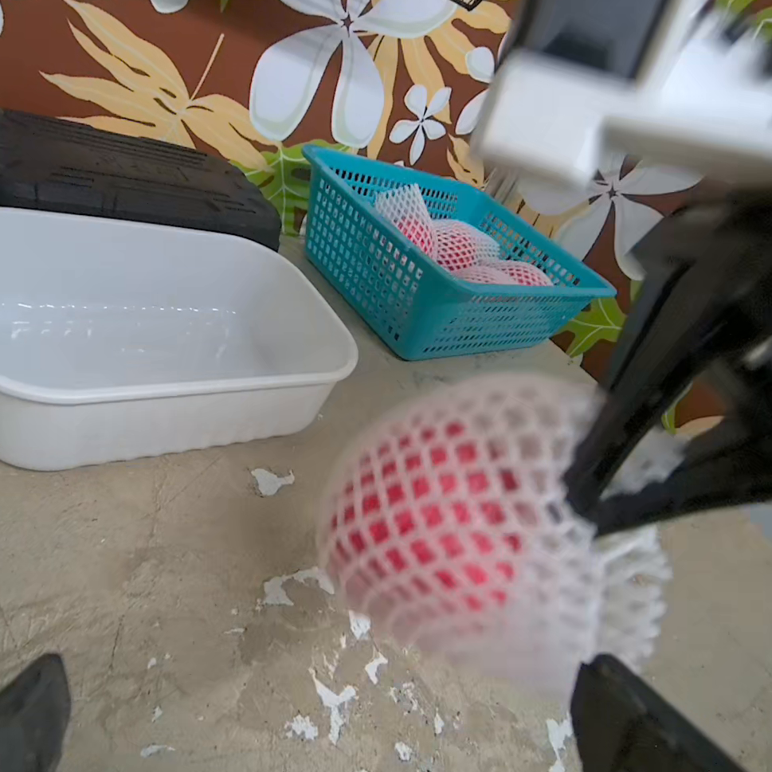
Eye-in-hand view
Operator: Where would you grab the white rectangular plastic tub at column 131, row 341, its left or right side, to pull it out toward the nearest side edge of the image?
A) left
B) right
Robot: A) left
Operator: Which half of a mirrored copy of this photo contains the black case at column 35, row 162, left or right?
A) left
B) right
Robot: B) right
